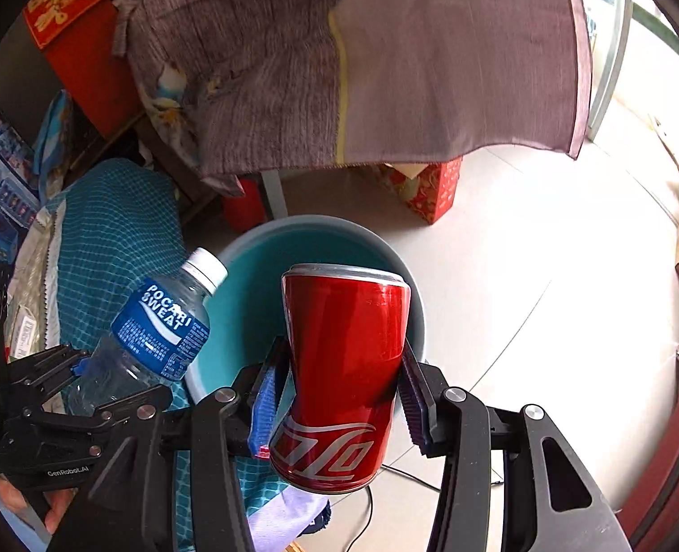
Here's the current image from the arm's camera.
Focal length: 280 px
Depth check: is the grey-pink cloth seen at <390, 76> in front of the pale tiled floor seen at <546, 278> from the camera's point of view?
Yes
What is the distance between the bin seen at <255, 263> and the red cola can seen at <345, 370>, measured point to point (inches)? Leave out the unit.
9.2
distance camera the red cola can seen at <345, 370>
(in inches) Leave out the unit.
3.5
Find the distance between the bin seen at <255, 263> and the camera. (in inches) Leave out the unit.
11.7
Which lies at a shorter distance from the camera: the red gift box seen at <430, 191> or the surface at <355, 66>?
surface at <355, 66>
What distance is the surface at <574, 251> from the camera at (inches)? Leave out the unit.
24.3
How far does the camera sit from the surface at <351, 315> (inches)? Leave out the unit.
3.5
